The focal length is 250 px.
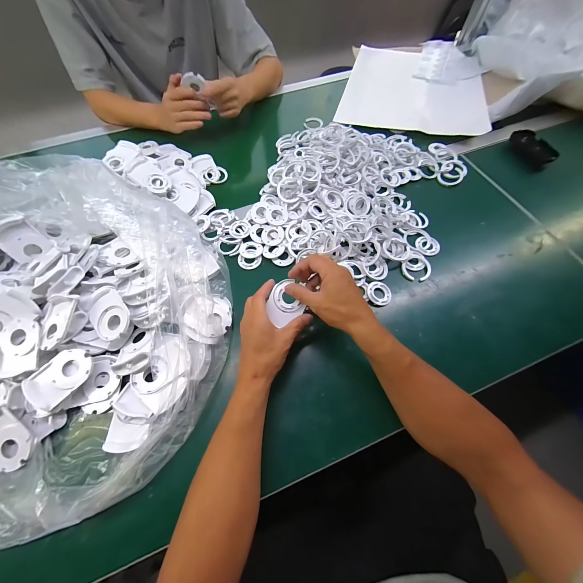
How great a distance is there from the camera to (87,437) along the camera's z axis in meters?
0.351

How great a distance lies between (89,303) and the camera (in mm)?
392

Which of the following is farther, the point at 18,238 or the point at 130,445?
the point at 18,238

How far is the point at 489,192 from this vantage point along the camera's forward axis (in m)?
0.536

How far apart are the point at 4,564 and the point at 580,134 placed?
178.3cm

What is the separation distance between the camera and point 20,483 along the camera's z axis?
0.318 meters

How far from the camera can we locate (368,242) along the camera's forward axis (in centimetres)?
47.5

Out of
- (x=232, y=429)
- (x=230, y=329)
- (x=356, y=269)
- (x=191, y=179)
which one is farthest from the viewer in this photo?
(x=191, y=179)

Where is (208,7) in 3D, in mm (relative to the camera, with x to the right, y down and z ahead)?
(-207, -710, 625)

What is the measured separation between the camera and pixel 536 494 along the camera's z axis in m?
0.243

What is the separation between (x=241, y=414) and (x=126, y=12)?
3.063 ft

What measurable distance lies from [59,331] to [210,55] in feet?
2.680

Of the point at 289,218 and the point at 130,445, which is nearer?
the point at 130,445

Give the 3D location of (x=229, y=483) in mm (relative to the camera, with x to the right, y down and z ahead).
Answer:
(-67, 207, 271)

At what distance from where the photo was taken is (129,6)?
1.943ft

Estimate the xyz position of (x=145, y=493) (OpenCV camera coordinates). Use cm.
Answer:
(-18.8, 26.0, 32.2)

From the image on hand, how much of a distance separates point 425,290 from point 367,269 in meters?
0.106

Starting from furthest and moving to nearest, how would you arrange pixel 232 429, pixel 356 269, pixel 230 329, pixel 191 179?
pixel 191 179
pixel 356 269
pixel 230 329
pixel 232 429

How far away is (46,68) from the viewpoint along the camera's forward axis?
157.1 cm

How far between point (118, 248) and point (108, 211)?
0.069 metres

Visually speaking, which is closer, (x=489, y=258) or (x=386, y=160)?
(x=489, y=258)

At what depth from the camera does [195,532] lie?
0.819 feet

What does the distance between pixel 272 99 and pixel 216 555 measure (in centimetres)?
96.8
